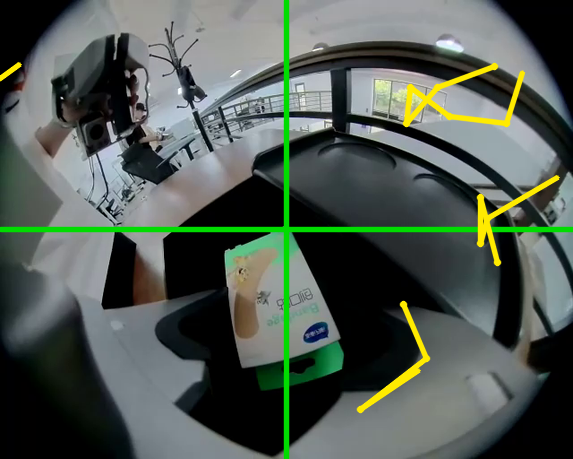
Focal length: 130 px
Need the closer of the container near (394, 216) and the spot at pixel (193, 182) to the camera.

The container near (394, 216)

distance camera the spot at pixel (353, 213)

Approx. 8.9 cm

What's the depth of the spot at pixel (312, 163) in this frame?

Approx. 12.9 cm

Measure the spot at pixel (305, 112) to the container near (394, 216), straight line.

Approx. 60.1 cm

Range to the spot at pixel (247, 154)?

Approx. 39.1 cm

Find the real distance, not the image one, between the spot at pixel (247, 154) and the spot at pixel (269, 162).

Approx. 32.1 cm

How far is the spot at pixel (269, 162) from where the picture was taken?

Approx. 13.3 cm

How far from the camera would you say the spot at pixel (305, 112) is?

Approx. 46.2 cm

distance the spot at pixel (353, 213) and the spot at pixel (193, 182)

Approx. 42.2 cm

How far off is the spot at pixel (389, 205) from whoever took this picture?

Approx. 8.6 cm

